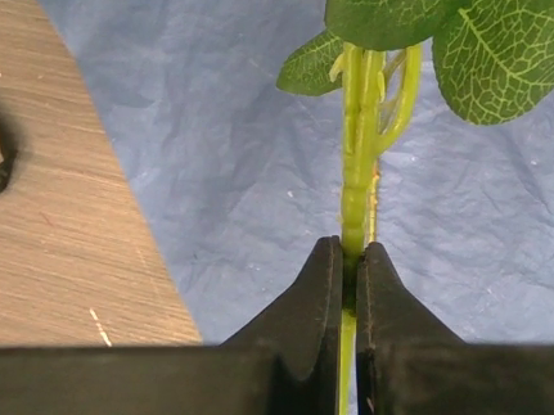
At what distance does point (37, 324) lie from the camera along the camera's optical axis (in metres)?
0.459

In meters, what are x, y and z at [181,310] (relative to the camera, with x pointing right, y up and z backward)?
(-0.068, -0.075, -0.427)

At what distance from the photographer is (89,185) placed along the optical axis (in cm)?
44.7

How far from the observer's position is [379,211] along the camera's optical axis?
385mm

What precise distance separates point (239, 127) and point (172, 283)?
0.125 metres

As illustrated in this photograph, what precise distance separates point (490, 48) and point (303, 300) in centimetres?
5.7

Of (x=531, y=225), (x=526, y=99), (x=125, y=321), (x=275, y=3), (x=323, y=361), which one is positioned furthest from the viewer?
(x=125, y=321)

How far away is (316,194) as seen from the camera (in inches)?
15.63

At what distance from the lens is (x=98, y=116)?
1.459 ft

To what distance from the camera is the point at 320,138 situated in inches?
15.56

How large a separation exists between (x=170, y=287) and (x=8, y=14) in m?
0.252

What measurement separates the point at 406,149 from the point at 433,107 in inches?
1.38

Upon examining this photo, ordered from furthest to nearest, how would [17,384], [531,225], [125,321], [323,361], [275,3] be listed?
[125,321] → [275,3] → [531,225] → [323,361] → [17,384]

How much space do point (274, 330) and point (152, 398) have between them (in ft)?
0.177

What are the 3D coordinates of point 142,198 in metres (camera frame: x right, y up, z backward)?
(-0.098, 0.007, -0.434)

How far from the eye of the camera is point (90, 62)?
1.461 feet

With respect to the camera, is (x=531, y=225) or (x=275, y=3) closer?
(x=531, y=225)

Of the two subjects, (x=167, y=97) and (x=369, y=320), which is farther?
(x=167, y=97)

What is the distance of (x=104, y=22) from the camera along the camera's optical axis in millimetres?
441

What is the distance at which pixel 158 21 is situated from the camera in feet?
1.409

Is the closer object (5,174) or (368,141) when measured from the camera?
(368,141)

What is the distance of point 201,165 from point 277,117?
67mm

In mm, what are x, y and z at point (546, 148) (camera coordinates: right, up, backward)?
(182, 40, -352)
